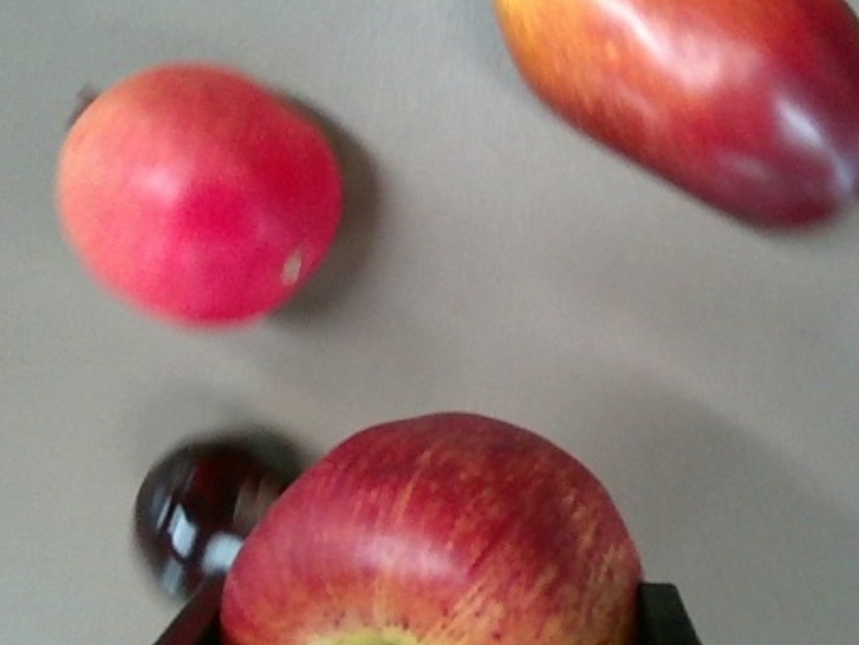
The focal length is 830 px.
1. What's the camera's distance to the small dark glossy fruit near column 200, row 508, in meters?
0.262 meters
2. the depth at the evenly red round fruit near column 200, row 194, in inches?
8.5 inches
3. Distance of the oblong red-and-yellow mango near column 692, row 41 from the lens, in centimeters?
19.7 centimeters
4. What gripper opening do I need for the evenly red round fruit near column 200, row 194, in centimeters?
7.6 centimeters
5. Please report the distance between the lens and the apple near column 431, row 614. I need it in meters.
0.119 meters
